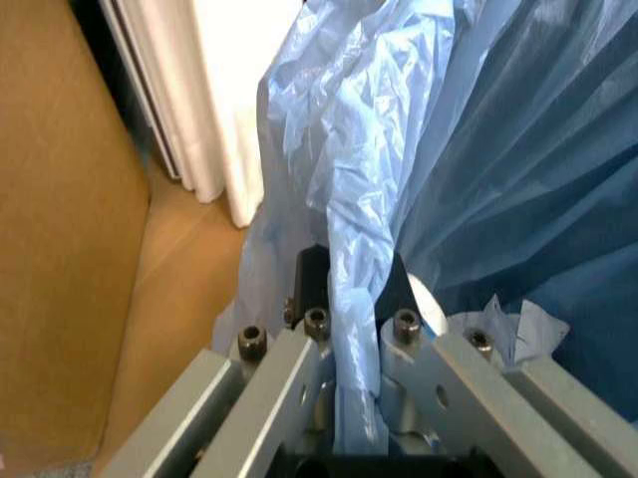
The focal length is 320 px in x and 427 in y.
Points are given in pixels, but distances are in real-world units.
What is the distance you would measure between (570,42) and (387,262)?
0.443ft

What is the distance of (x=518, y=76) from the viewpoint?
16.9cm

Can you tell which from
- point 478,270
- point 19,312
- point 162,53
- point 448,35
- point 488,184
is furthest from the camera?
point 162,53

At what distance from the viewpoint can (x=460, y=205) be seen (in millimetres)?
223

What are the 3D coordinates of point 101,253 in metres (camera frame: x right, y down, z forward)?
(-0.280, 0.012, 0.413)

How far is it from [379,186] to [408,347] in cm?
3.8

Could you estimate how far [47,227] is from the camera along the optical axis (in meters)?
0.33

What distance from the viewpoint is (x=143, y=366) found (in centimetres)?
44.4

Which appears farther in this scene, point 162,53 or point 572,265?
point 162,53

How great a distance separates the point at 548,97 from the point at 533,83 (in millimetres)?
11

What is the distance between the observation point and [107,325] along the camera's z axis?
16.49 inches

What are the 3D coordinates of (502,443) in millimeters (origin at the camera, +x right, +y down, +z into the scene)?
(35, 29, 61)

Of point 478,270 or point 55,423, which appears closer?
point 478,270

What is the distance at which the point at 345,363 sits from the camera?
88mm

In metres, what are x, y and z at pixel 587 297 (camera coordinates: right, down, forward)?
(0.177, 0.028, 0.214)

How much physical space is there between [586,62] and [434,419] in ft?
0.53

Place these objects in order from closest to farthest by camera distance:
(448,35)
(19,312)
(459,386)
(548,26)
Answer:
(459,386) < (448,35) < (548,26) < (19,312)

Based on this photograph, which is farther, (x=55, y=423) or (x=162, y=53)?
(x=162, y=53)

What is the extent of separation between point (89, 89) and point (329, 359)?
45.1 cm

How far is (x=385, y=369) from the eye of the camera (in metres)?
0.09

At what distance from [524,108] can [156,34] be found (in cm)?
39.2

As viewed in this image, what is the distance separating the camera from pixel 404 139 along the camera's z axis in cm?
11.3

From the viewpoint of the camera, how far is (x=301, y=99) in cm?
12.2
